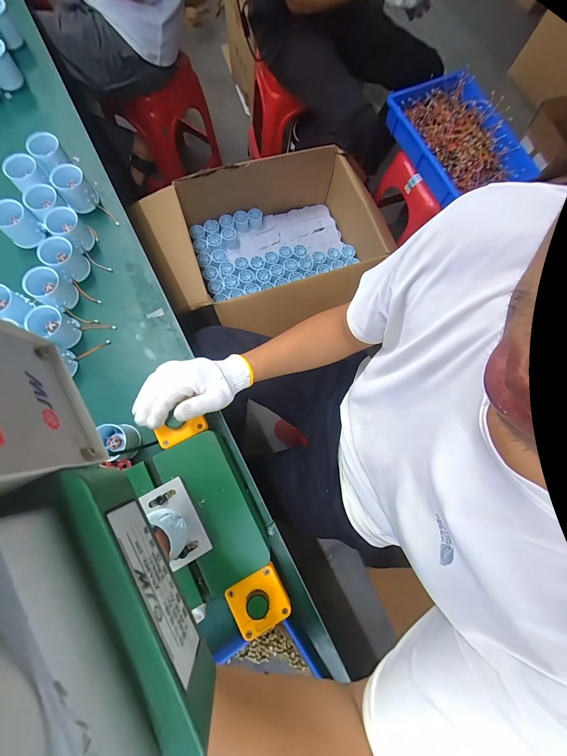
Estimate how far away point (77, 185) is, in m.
0.497
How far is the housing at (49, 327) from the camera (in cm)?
46.5
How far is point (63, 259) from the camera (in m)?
0.462
